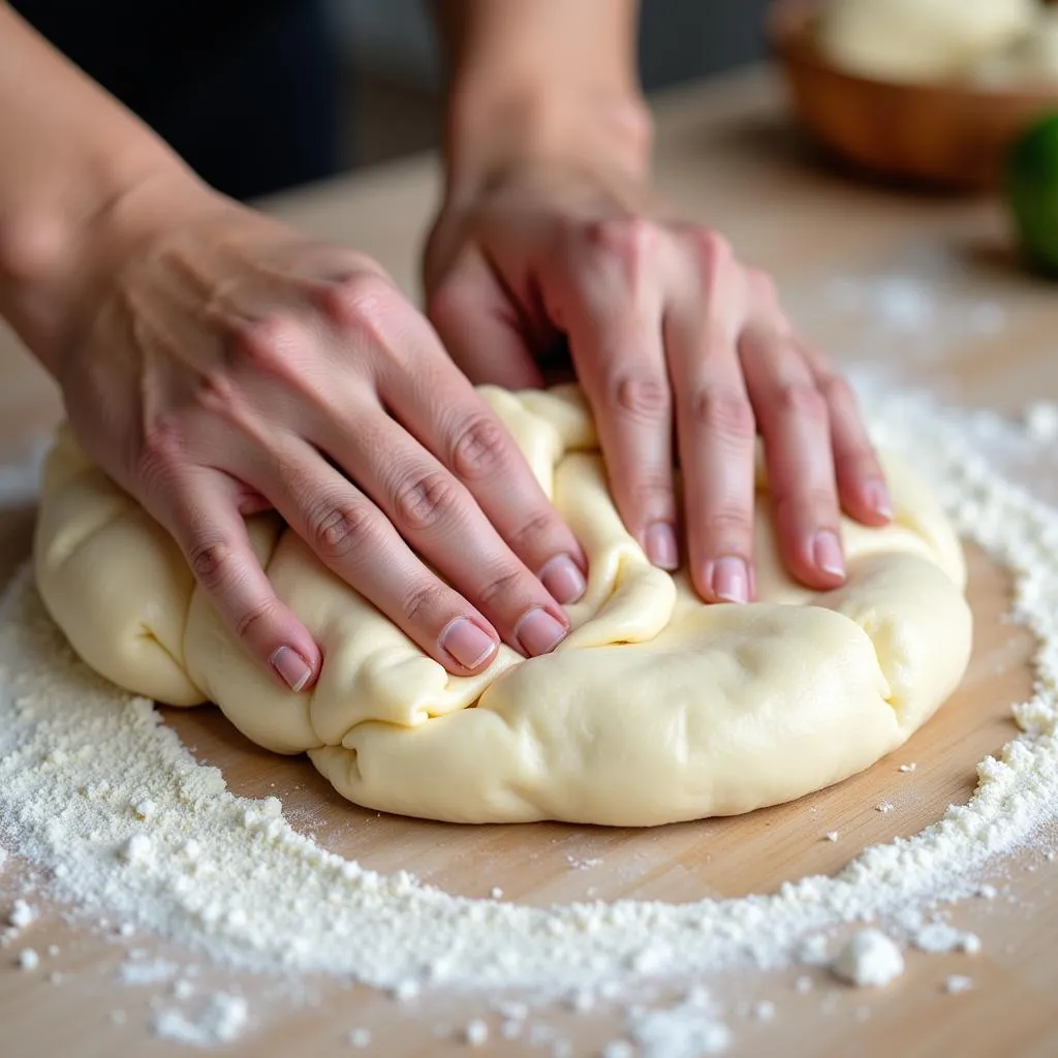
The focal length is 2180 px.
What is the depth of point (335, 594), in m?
0.666
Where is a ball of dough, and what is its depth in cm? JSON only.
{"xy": [556, 711], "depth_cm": 63.2}
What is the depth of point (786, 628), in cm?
65.3
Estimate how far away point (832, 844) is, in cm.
63.5
